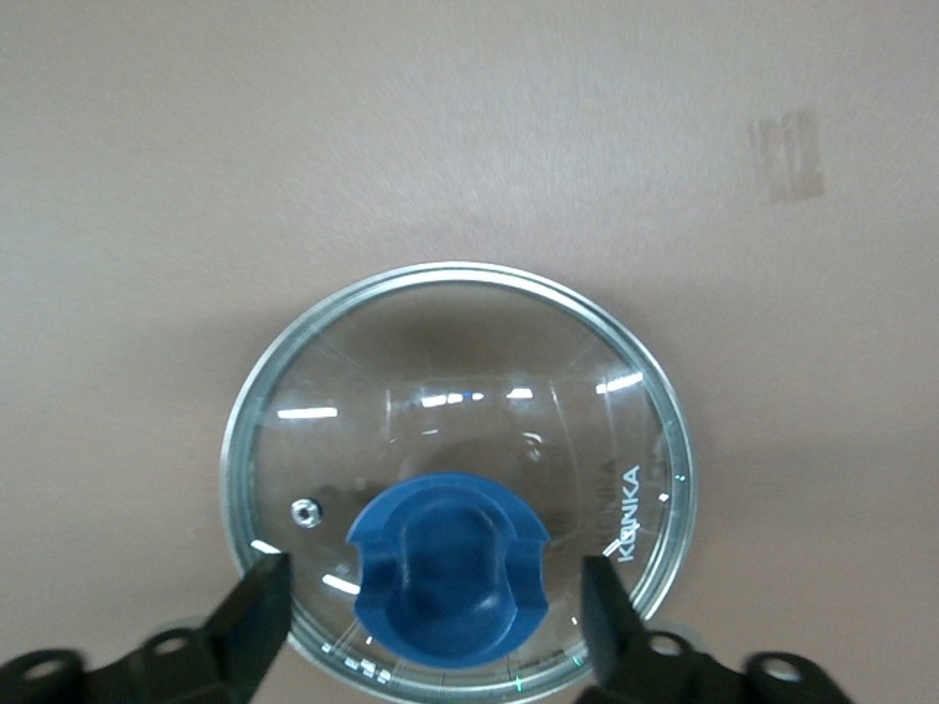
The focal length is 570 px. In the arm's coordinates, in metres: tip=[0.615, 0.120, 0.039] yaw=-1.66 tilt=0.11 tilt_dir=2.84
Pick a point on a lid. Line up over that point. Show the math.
Lid: pixel (487, 373)
Spot straight below the gripper: (439, 564)
Gap right in the picture ≈ 0.015 m
Gap up in the picture ≈ 0.049 m
Picture right, in the arm's axes = (cos(yaw), sin(yaw)) = (cos(-1.66), sin(-1.66)) = (-0.089, -0.996)
Picture up, in the arm's axes = (-sin(yaw), cos(yaw)) = (0.996, -0.089)
Move = gap right * picture right + gap up * picture up = 0.015 * (-0.089, -0.996) + 0.049 * (0.996, -0.089) = (0.047, -0.019) m
Target = tip + move = (0.615, 0.120) + (0.047, -0.019) = (0.662, 0.101) m
Distance to move = sqrt(0.047^2 + (-0.019)^2) = 0.051 m
Lined up before moving (within 0.02 m)? 0.051 >= 0.02, so no
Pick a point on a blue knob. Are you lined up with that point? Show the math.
Blue knob: pixel (451, 594)
Spot straight below the gripper: (439, 564)
Gap right in the picture ≈ 0.004 m
Gap up in the picture ≈ -0.009 m
Picture right, in the arm's axes = (cos(yaw), sin(yaw)) = (cos(-1.66), sin(-1.66)) = (-0.089, -0.996)
Picture up, in the arm's axes = (-sin(yaw), cos(yaw)) = (0.996, -0.089)
Move = gap right * picture right + gap up * picture up = 0.004 * (-0.089, -0.996) + (-0.009) * (0.996, -0.089) = (-0.009, -0.003) m
Target = tip + move = (0.615, 0.120) + (-0.009, -0.003) = (0.606, 0.117) m
Distance to move = sqrt((-0.009)^2 + (-0.003)^2) = 0.009 m
Lined up (within 0.02 m)? 0.009 < 0.02, so yes
